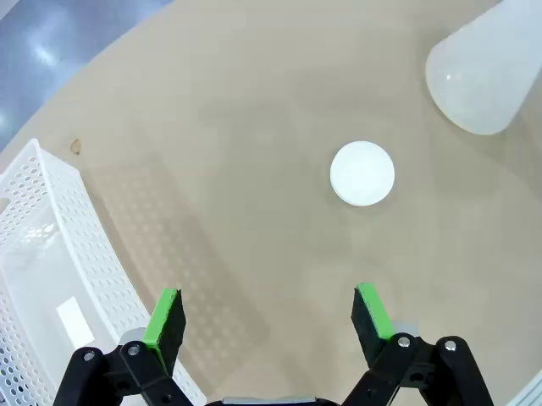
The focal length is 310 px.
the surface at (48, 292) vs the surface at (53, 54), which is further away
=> That would be the surface at (53, 54).
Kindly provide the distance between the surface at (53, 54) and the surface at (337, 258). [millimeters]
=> They're about 2088 mm apart.
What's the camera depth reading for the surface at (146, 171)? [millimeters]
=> Depth: 270 mm.
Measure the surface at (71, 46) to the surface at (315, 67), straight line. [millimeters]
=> 1874 mm or so.
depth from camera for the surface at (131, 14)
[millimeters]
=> Roughly 1356 mm.
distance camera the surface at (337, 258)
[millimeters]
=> I'd estimate 243 mm.
